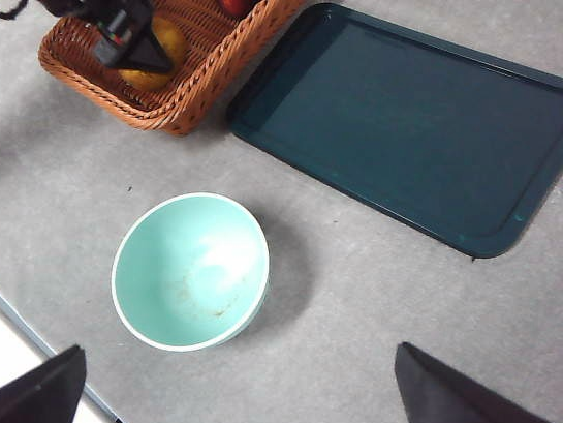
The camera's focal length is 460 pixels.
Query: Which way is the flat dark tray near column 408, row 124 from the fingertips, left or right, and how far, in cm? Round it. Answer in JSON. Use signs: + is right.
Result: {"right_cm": 14}
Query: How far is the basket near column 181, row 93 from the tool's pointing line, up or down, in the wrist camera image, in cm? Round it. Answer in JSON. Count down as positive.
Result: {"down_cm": -5}
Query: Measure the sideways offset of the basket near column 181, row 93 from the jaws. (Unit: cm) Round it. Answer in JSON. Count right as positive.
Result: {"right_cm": -5}
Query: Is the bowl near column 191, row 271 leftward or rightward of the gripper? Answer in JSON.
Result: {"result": "left"}
